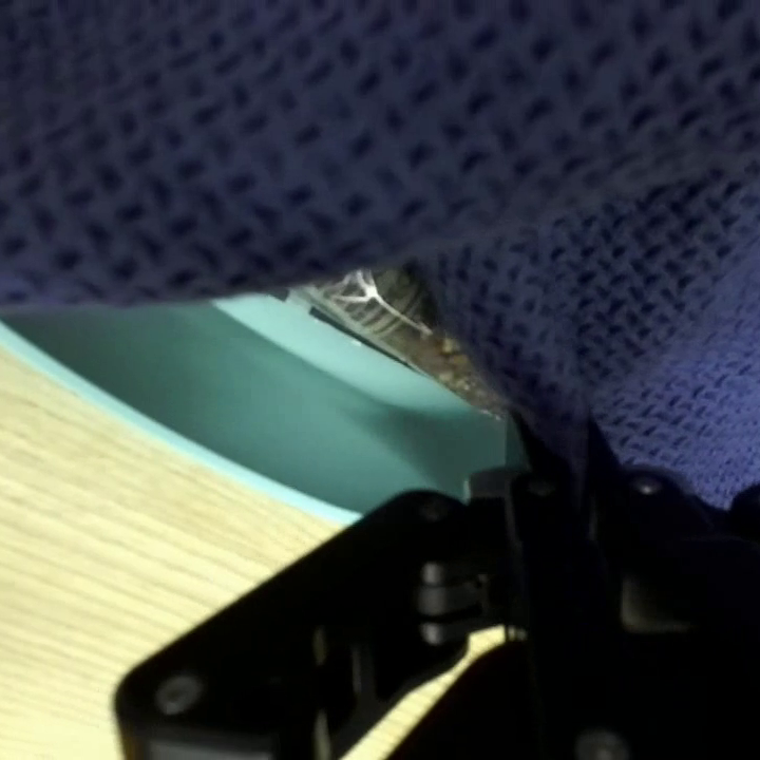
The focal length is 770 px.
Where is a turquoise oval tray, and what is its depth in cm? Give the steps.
Pixel: (277, 411)
Opposite edges: (202, 461), (285, 303)
Apparent span = √((285 - 202)² + (461 - 303)²) = 178 px
Actual span ≈ 4.3 cm
Distance from the camera = focal length · actual span / apparent span = 770 · 4.3 / 178 = 18.6 cm
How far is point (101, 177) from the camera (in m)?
0.089
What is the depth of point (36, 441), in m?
0.191
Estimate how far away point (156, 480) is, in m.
0.204
